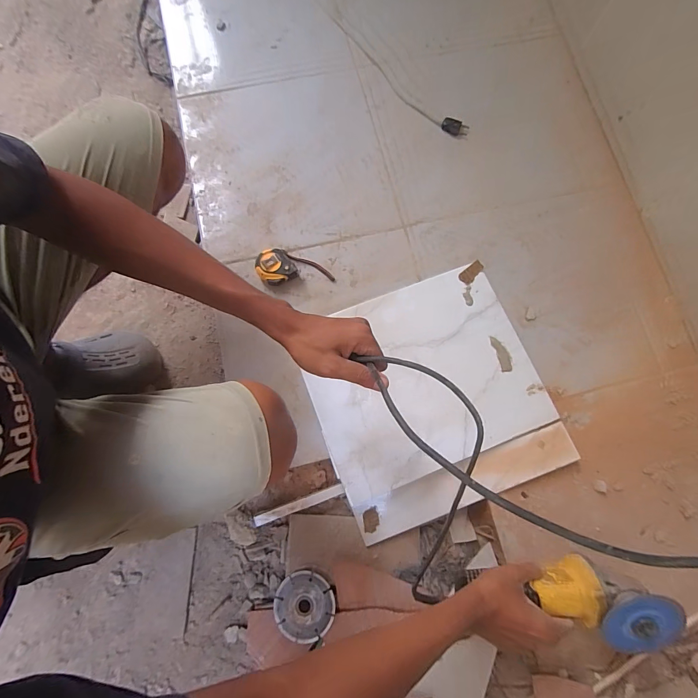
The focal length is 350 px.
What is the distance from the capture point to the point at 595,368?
2.189 ft

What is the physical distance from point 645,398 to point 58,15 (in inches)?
67.31

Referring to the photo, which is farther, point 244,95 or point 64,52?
point 64,52

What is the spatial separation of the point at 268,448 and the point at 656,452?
71.4cm

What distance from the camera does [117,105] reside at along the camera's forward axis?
1.380 ft

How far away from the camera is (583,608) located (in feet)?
1.548

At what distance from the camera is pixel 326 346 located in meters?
0.377

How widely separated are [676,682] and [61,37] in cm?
191.9

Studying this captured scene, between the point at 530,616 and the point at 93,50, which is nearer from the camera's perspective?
the point at 530,616

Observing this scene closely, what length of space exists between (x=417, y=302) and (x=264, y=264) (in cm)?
30.0

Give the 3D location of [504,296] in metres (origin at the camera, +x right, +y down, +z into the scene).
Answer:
(0.309, -0.104, 0.691)

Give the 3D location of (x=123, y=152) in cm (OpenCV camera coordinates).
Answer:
(-27.4, -23.9, 42.5)

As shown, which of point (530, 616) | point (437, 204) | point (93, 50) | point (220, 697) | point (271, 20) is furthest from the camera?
point (93, 50)

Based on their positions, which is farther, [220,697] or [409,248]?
[409,248]

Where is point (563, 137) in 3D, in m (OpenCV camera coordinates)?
(0.488, -0.481, 0.794)

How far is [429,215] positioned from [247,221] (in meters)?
0.374

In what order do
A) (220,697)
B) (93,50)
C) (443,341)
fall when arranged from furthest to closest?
(93,50) → (443,341) → (220,697)

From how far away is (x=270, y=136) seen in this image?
0.767 metres

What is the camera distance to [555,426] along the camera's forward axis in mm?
616

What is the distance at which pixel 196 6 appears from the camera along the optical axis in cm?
87.6

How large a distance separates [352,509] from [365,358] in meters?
0.366

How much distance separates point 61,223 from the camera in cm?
32.2

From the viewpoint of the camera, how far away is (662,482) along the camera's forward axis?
0.626m
